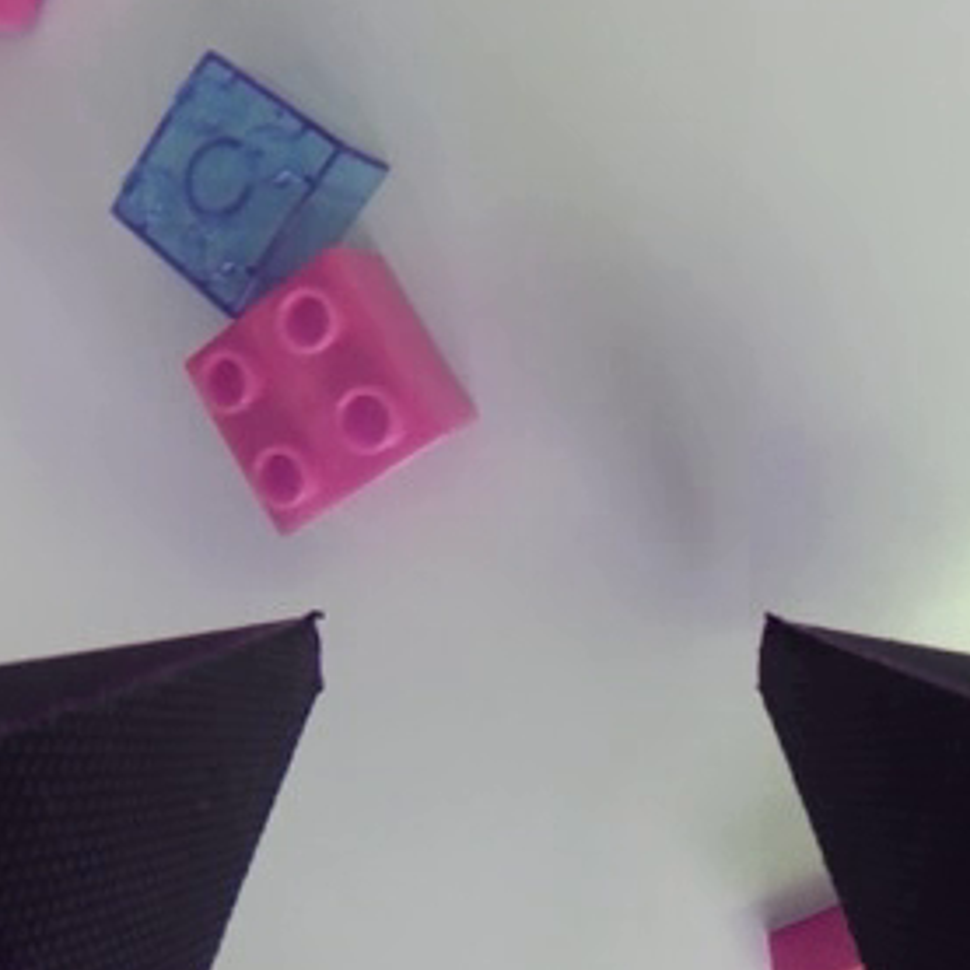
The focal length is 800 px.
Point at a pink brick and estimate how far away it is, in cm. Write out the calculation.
Location: (327, 386)
Edge pixels: (227, 442), (418, 323)
Size in pixels = sqrt((418 - 227)^2 + (442 - 323)^2) = 225 px
True size ≈ 3.3 cm
Depth = focal length * true size / size in pixels = 800 * 3.3 / 225 = 11.7 cm
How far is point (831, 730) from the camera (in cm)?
8.8
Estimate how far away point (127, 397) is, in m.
0.14
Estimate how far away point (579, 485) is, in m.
0.12
